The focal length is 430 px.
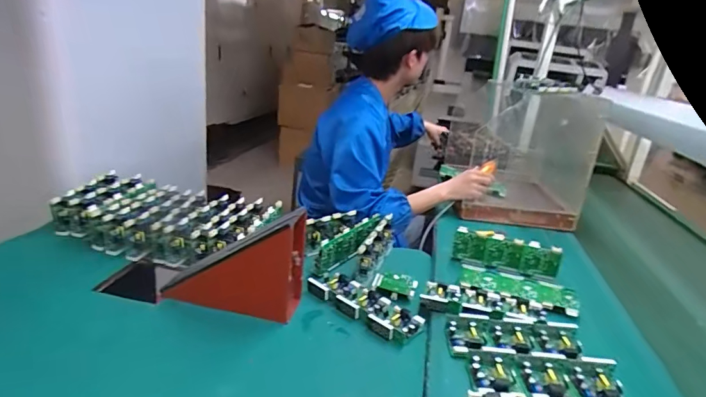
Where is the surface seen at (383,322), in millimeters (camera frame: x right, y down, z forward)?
(48, 197, 678)

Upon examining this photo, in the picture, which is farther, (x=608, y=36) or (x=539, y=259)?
(x=608, y=36)

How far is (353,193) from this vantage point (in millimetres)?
1063

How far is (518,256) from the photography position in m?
0.826

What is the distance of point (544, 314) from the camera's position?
694mm

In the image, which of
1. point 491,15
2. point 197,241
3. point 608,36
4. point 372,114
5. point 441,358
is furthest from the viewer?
point 491,15

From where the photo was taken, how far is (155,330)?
66.3 centimetres

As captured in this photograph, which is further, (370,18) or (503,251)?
(370,18)

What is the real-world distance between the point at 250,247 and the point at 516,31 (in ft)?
5.084

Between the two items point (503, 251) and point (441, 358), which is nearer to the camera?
point (441, 358)

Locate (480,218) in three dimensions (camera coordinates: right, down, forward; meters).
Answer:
(0.311, 0.049, 1.039)

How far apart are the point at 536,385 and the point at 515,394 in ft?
0.125

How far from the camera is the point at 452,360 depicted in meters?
0.606

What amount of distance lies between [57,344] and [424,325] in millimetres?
551

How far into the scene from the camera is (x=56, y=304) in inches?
26.72

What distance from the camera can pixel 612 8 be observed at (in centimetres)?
136.8

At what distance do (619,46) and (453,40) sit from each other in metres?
1.058

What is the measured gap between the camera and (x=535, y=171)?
1.099m

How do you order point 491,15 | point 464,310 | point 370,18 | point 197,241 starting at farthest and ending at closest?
1. point 491,15
2. point 370,18
3. point 197,241
4. point 464,310

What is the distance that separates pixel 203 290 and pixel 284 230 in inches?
7.38

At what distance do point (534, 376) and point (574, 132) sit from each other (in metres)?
0.717

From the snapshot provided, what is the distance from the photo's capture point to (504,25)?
174.2cm

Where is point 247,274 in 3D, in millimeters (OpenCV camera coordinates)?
(-164, 118, 664)
